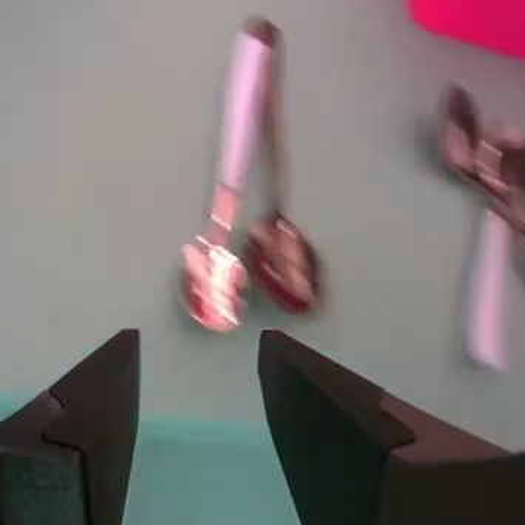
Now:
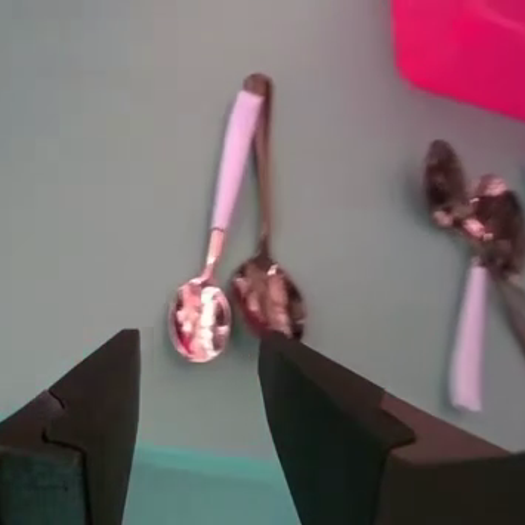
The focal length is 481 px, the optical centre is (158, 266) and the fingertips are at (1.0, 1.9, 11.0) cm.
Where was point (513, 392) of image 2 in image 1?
out of view
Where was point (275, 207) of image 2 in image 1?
[287, 162]
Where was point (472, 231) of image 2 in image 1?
[489, 183]
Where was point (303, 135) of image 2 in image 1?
[312, 85]
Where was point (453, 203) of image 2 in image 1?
[468, 154]
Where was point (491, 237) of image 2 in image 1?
[509, 189]
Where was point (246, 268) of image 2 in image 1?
[257, 227]
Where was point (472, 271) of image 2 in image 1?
[488, 222]
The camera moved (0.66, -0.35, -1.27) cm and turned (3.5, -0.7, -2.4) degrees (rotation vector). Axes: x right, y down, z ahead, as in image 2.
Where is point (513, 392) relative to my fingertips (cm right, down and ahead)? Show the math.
Same point in image 1: out of view, so can't triangulate
Estimated depth ≈ 27.2 cm
Right of the camera ≈ 20.4 cm
Down from the camera ≈ 7.2 cm
Offset = (right, down, depth) - fingertips = (20.4, 7.2, 27.2) - (1.0, 1.9, 11.0) = (19.4, 5.3, 16.2) cm
Would closing now pinch that exact spot? no
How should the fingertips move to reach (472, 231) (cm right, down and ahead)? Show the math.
Same point in image 1: (489, 183)
Lens distortion: small
Without the rotation = (489, 183) rotated by (-3.5, 0.7, 2.4) degrees = (498, 226)
Disparity in x = 498 - 472 = 26 px
Pixels from centre = 498 - 158 = 340 px
Depth = (focal length * move right - pixels from centre * move ahead) / disparity = (481 * 0.66 - 340 * (-1.27)) / 26 = (317.46 - (-431.8)) / 26 = 749.26 / 26 = 28.8 cm
Right of the camera ≈ 19.1 cm
Down from the camera ≈ -2.1 cm
Offset = (right, down, depth) - fingertips = (19.1, -2.1, 28.8) - (1.0, 1.9, 11.0) = (18.1, -4.0, 17.8) cm
Would closing now pinch that exact spot? no
